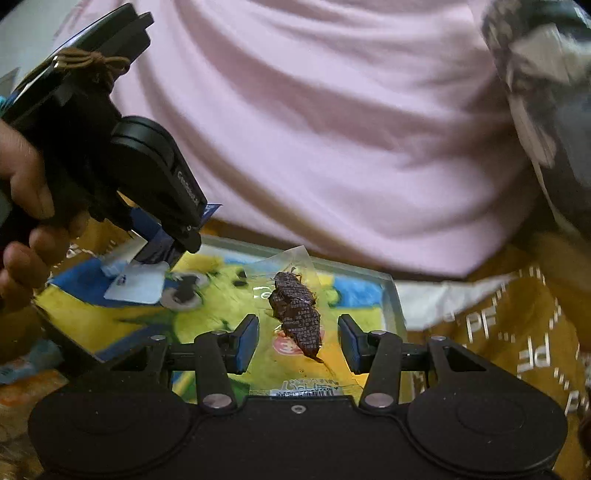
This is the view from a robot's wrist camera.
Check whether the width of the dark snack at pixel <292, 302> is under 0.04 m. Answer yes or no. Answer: yes
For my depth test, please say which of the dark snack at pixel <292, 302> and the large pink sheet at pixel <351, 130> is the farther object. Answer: large pink sheet
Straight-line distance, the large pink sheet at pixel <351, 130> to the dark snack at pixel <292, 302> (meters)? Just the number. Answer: 0.331
